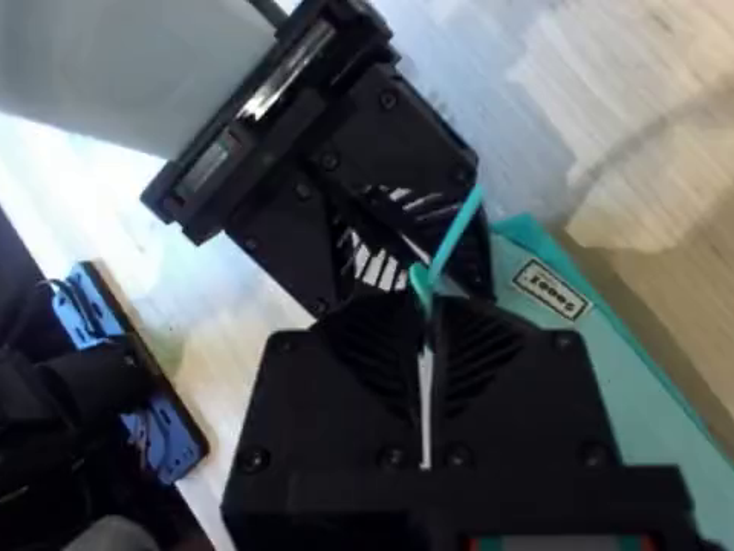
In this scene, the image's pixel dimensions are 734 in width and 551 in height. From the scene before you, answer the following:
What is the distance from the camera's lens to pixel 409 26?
31.0 centimetres

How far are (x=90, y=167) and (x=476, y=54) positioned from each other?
353 mm

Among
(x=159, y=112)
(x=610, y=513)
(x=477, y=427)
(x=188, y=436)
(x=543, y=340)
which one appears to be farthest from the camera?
(x=188, y=436)

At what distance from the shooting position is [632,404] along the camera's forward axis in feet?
0.779

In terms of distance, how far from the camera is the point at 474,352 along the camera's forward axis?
0.462ft

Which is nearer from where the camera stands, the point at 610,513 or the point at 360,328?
the point at 610,513

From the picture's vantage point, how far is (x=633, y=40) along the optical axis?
24.8cm

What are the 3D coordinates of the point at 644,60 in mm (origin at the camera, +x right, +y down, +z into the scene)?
(128, -100, 247)

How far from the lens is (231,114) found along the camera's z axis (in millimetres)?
185

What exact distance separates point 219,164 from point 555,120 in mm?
171

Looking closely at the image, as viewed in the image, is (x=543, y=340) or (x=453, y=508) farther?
(x=543, y=340)

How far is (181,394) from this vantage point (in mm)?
488

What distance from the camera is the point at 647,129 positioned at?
0.252m

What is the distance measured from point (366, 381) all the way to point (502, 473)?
4.3 cm

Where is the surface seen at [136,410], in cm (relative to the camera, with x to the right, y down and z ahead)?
(-19.4, 11.5, 49.8)

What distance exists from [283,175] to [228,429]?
31.8 centimetres

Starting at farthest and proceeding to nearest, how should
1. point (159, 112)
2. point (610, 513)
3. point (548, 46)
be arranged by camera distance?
point (548, 46) → point (159, 112) → point (610, 513)

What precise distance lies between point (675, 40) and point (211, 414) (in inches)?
16.28

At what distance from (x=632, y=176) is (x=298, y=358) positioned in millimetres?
198

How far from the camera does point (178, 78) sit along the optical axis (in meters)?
0.168

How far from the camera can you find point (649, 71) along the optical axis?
0.247m

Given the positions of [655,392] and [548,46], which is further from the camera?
[548,46]

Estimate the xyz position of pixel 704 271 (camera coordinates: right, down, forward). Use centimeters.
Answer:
(15.8, -0.2, 24.9)
